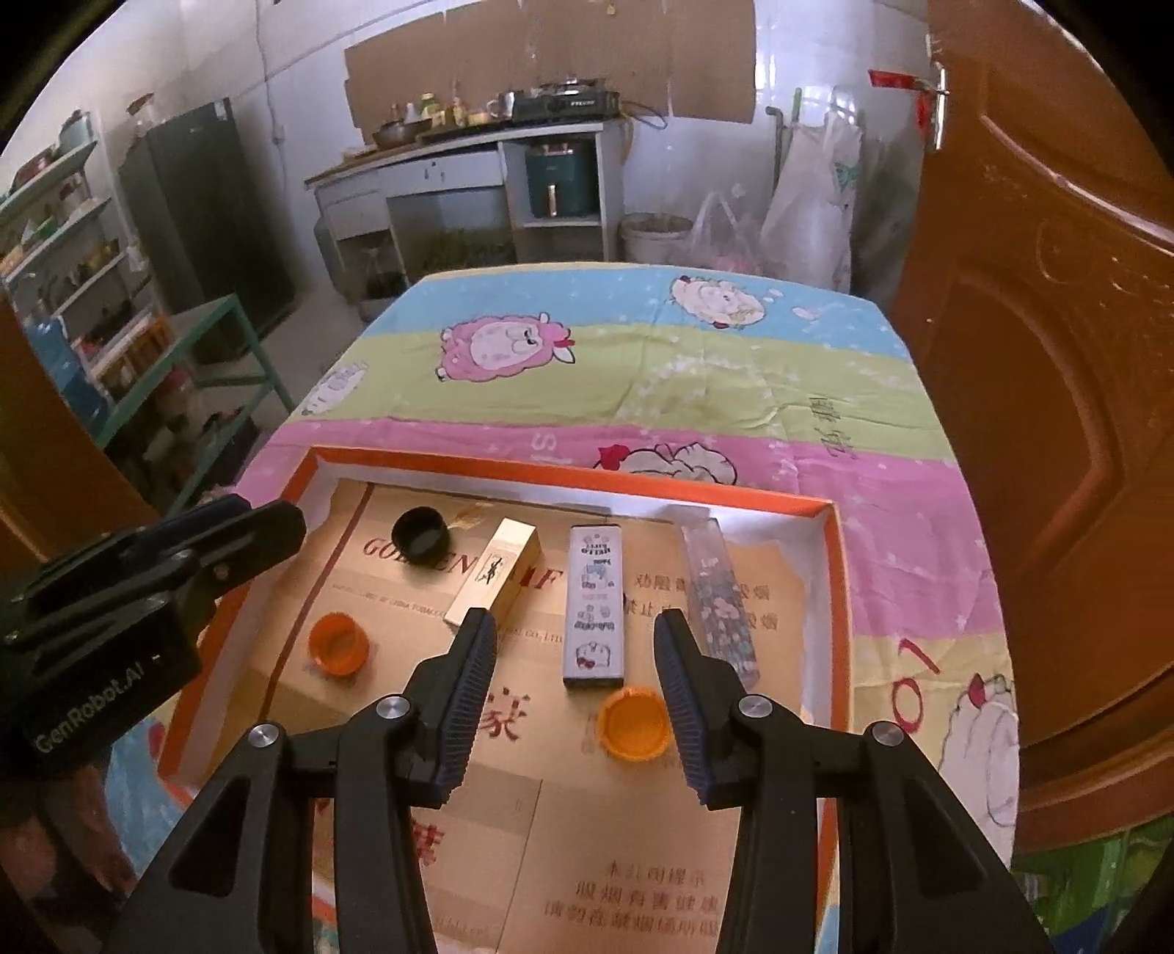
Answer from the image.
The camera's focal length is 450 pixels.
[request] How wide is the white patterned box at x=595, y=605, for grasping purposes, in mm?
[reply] Approximately 25 millimetres.
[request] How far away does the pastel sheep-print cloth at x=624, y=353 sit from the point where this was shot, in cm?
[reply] Approximately 32.9 centimetres.
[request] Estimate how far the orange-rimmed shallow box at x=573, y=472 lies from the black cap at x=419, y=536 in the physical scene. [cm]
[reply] Approximately 8.9 centimetres.
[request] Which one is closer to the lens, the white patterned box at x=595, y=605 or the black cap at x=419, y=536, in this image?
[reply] The white patterned box.
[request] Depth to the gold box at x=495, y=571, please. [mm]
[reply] Approximately 199 millimetres.
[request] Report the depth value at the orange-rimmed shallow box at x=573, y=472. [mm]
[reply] Approximately 218 millimetres.
